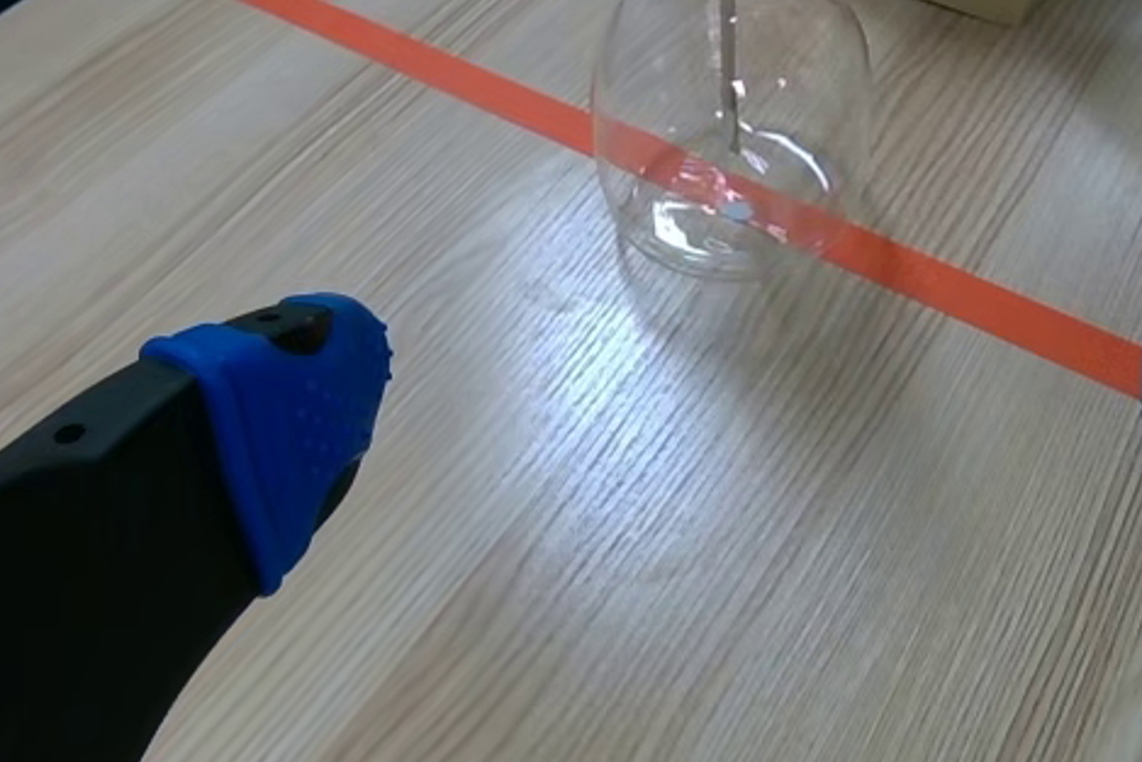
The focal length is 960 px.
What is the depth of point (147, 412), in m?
0.077
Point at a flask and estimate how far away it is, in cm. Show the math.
Pixel: (729, 83)
Endpoints: (617, 13), (853, 13)
Span in pixels = 853 - 617 = 236 px
Actual span ≈ 7.2 cm
Depth = focal length · actual span / span in pixels = 960 · 7.2 / 236 = 29.3 cm
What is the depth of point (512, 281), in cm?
34.2
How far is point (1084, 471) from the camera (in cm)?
28.6
